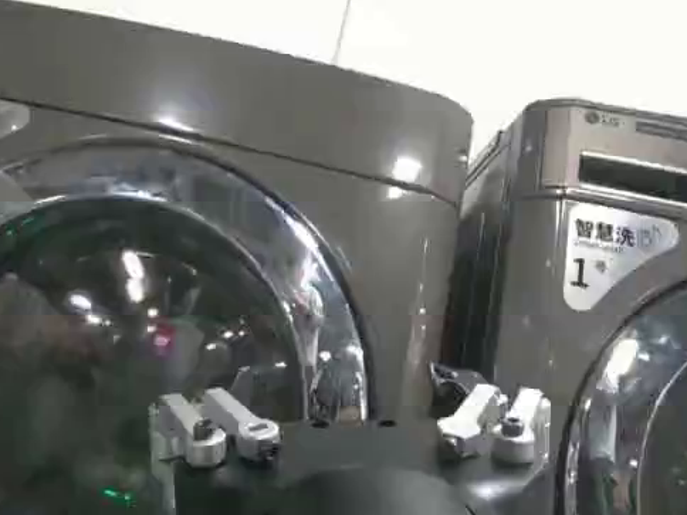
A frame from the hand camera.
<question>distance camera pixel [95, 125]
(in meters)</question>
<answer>0.536 meters, roughly.</answer>
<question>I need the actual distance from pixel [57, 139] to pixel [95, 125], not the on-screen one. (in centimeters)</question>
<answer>I get 4.6 centimeters.</answer>
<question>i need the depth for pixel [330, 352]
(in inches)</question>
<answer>Its depth is about 19.7 inches.</answer>
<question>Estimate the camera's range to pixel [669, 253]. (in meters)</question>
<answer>Its depth is about 0.600 meters.</answer>
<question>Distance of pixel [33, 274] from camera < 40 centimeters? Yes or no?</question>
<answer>no</answer>
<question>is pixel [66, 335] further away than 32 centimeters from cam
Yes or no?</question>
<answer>yes</answer>
